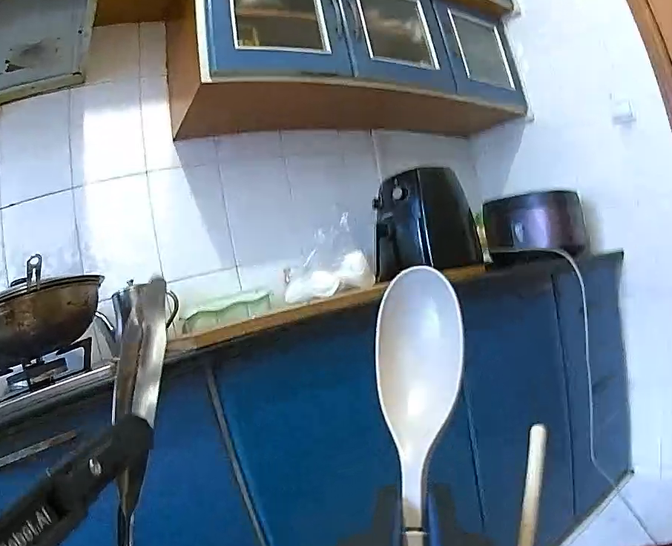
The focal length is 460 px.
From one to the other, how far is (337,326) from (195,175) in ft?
2.221

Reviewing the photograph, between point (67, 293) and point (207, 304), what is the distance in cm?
41.1

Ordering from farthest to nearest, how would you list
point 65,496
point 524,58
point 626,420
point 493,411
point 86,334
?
1. point 524,58
2. point 626,420
3. point 86,334
4. point 493,411
5. point 65,496

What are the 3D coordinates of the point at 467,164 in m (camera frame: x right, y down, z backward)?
(0.483, -0.432, -1.667)

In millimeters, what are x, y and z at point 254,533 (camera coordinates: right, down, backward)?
(-135, 378, -593)

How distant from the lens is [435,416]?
0.426 ft

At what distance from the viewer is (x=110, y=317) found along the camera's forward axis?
98.7 cm

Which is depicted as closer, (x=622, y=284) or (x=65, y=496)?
(x=65, y=496)

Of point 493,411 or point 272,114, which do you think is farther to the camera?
point 272,114

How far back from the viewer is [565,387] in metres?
1.026

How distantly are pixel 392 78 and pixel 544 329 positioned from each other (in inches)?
29.51

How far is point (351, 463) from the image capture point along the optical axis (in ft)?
2.274

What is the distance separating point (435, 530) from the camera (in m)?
0.086

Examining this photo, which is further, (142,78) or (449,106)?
(449,106)

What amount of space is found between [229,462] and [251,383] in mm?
119

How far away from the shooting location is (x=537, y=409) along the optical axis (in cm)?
95.6

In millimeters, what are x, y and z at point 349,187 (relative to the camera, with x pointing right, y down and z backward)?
(36, -264, -1385)

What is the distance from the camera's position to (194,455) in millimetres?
575

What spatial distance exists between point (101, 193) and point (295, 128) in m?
0.574

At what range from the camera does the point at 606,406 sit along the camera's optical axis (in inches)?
44.68

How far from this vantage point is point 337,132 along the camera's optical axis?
1397 millimetres

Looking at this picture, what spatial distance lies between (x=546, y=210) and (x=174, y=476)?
3.746 feet

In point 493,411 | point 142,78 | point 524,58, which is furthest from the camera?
point 524,58
